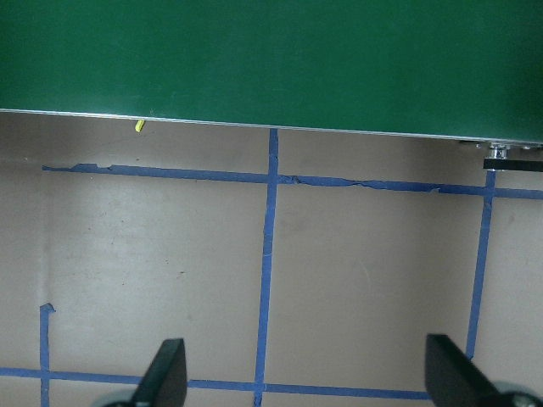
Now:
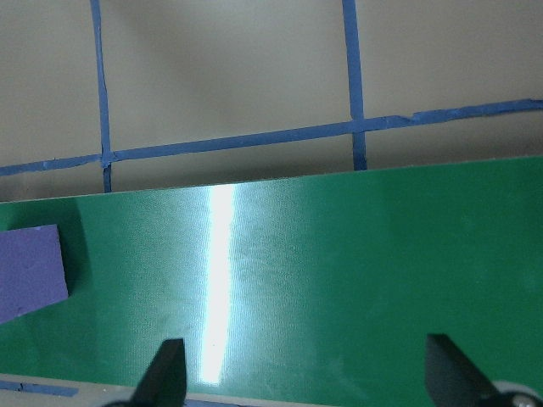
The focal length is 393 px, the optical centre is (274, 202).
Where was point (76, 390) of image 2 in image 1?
out of view
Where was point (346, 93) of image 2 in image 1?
out of view
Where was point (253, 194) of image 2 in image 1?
out of view
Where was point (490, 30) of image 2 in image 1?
out of view
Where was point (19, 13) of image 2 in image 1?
out of view
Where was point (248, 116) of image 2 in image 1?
out of view
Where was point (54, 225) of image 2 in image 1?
out of view
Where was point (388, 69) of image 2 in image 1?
out of view
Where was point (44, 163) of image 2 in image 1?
out of view
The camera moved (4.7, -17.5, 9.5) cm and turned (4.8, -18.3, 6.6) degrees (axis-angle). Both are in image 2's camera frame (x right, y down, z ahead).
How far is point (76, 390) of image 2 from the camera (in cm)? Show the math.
Same point in image 1: out of view, so can't triangulate
Depth ≈ 41.1 cm
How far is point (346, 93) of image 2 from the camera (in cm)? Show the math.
Same point in image 1: out of view, so can't triangulate
Depth ≈ 31.6 cm
